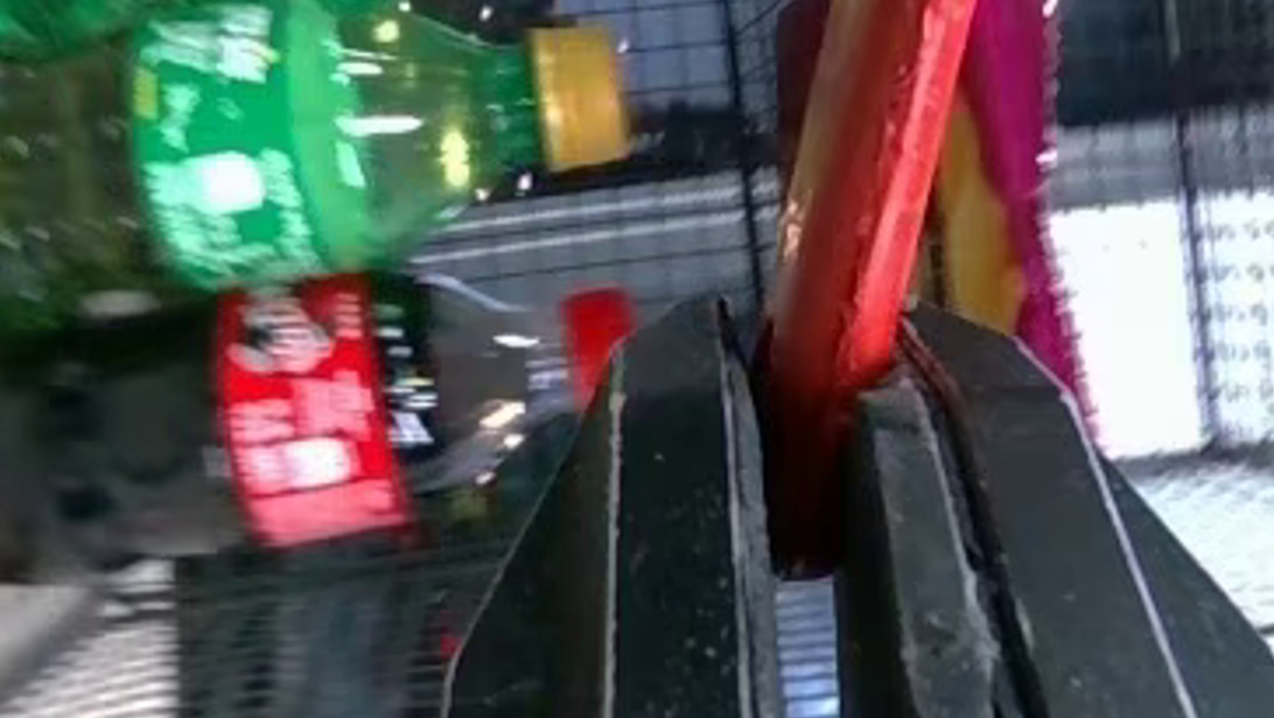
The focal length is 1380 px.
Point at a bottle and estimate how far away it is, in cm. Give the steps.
Location: (239, 145)
Endpoints: (204, 11), (253, 283)
Apparent span = √((253 − 204)² + (283 − 11)²) = 276 px
Physical span ≈ 5.7 cm
Distance from the camera = focal length × physical span / apparent span = 1380 × 5.7 / 276 = 28.5 cm
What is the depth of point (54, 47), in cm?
29.1
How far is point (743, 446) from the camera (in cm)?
7.6
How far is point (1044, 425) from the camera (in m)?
0.075
